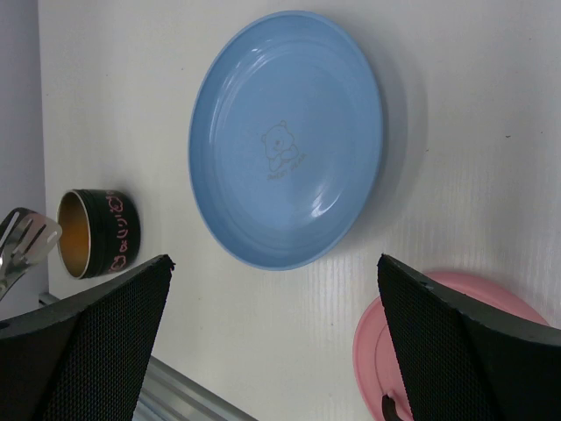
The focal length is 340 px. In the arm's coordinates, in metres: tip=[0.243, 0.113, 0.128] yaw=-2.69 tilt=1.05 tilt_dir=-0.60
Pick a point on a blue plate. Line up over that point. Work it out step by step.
Blue plate: at (285, 144)
Where the gripper would land: (383, 241)
Offset right in the picture ≈ -0.085 m
Offset up in the picture ≈ 0.075 m
Picture right, in the arm's axes = (cos(yaw), sin(yaw)) = (cos(-2.69), sin(-2.69)) = (-0.900, -0.436)
Picture up, in the arm's axes = (-sin(yaw), cos(yaw)) = (0.436, -0.900)
Move = offset right * picture right + offset up * picture up = -0.085 * (-0.900, -0.436) + 0.075 * (0.436, -0.900) = (0.109, -0.030) m
Target = tip + move = (0.243, 0.113) + (0.109, -0.030) = (0.352, 0.083) m
Distance to move = sqrt(0.109^2 + (-0.030)^2) = 0.113 m
Lined up to begin with (within 0.02 m)? 0.113 >= 0.02, so no
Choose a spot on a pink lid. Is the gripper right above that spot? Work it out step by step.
Pink lid: at (377, 367)
Where the gripper would land: (383, 241)
Offset right in the picture ≈ 0.002 m
Offset up in the picture ≈ -0.085 m
Picture right, in the arm's axes = (cos(yaw), sin(yaw)) = (cos(-2.69), sin(-2.69)) = (-0.900, -0.436)
Picture up, in the arm's axes = (-sin(yaw), cos(yaw)) = (0.436, -0.900)
Move = offset right * picture right + offset up * picture up = 0.002 * (-0.900, -0.436) + (-0.085) * (0.436, -0.900) = (-0.039, 0.076) m
Target = tip + move = (0.243, 0.113) + (-0.039, 0.076) = (0.204, 0.189) m
Distance to move = sqrt((-0.039)^2 + 0.076^2) = 0.085 m
Lined up (within 0.02 m)? 0.085 >= 0.02, so no
